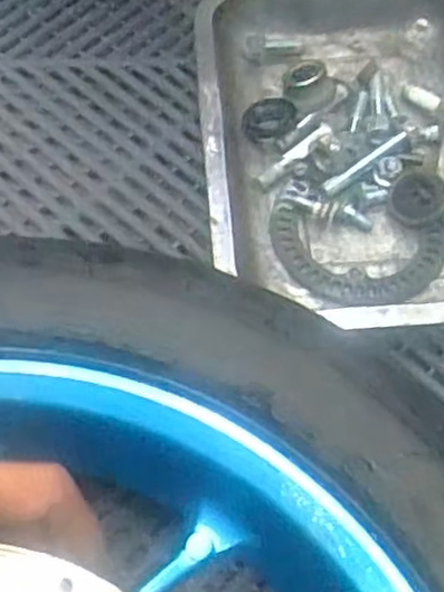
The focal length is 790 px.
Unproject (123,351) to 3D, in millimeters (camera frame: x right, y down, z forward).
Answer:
(-40, 23, 321)

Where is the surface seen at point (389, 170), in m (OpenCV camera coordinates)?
(0.103, -0.077, 0.486)

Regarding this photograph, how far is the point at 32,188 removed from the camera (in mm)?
488

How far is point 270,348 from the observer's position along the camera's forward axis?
31.6 centimetres

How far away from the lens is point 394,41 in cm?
53.8

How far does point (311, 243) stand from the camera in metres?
0.469

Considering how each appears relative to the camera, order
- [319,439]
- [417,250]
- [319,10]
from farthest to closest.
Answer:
[319,10] > [417,250] > [319,439]

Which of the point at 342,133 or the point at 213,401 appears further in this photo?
the point at 342,133

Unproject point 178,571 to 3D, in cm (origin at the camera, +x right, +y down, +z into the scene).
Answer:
(-1.8, 11.1, 31.5)

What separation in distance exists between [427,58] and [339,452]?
33.8 centimetres

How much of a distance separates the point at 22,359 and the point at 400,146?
0.281 metres

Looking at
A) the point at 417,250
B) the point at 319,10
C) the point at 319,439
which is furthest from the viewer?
the point at 319,10

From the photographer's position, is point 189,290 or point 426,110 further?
point 426,110

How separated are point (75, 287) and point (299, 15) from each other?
297 millimetres

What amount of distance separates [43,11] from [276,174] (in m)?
0.215

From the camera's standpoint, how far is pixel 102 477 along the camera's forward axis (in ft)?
1.091

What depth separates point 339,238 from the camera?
1.553ft

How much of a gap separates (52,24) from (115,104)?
0.081m

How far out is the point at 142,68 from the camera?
0.538 meters

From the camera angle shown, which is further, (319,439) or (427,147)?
(427,147)

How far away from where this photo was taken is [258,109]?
1.647 feet

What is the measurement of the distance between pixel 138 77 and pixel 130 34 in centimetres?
3.7

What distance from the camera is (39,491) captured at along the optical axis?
26.2 centimetres
